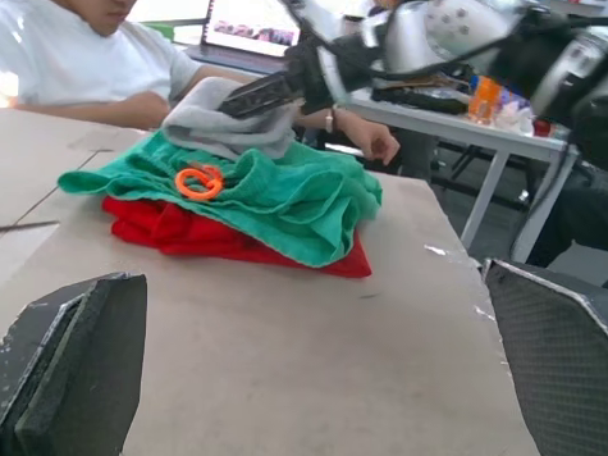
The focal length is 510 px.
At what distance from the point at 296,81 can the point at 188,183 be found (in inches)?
4.94

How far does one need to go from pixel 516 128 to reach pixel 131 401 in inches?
58.14

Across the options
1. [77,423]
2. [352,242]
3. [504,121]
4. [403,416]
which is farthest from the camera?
[504,121]

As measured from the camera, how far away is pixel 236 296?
0.357 meters

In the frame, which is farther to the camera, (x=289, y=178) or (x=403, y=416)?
(x=289, y=178)

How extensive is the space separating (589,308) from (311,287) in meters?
0.319

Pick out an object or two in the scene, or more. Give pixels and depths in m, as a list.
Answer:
- white shirt (71, 50): 0.862 m

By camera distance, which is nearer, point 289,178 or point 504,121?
point 289,178

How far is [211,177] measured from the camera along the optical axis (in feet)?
1.333

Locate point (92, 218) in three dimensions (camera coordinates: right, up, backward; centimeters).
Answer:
(-18.0, 0.9, -41.8)

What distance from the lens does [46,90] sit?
2.714ft

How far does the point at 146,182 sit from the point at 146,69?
0.688 meters

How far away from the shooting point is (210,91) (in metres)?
0.463

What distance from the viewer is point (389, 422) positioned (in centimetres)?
27.4

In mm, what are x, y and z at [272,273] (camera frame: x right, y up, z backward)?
(-26, -35, -394)

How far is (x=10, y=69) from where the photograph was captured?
0.794m

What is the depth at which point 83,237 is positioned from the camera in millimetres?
387

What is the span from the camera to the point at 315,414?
26.8 centimetres
